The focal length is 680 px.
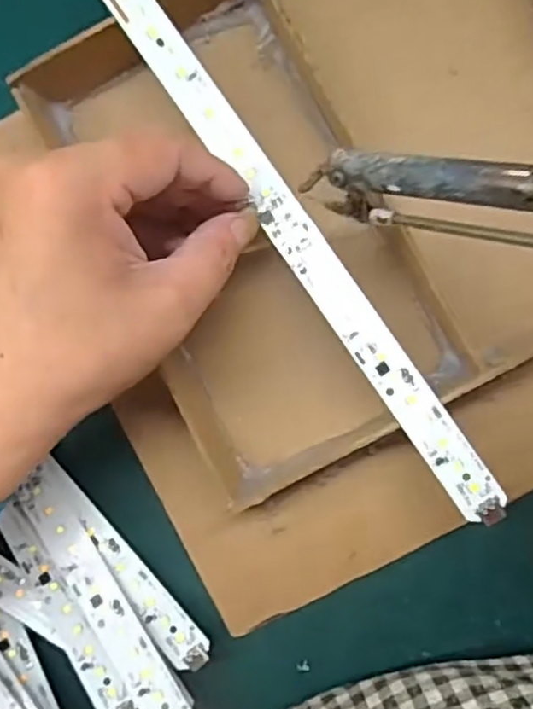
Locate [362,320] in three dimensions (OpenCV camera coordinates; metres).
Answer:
(0.038, -0.013, 0.263)

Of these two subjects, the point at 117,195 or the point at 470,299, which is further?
the point at 470,299

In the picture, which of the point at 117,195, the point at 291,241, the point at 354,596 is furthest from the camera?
the point at 354,596

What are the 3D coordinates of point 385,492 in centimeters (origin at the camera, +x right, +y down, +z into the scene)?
(5.2, 6.0, 29.3)

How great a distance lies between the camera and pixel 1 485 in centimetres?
22.2

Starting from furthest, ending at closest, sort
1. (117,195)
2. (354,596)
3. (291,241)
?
(354,596) → (291,241) → (117,195)

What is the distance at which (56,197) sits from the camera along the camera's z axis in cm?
20.3

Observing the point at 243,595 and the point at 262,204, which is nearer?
the point at 262,204

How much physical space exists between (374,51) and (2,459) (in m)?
0.230

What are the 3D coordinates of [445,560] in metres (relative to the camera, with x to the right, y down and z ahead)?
(0.078, 0.090, 0.292)

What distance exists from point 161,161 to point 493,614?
0.231 metres

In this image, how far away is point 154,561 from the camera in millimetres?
302

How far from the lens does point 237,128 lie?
274 millimetres

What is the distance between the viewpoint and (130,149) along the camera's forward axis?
219 millimetres

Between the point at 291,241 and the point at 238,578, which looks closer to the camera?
the point at 291,241

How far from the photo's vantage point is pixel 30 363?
0.700 feet

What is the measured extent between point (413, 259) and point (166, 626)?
7.51 inches

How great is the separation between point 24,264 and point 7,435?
0.179 feet

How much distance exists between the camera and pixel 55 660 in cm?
29.9

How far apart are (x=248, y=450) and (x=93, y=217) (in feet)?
0.438

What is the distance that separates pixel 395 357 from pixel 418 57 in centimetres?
14.1

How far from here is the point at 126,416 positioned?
1.007 ft

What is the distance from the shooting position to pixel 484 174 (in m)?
0.189
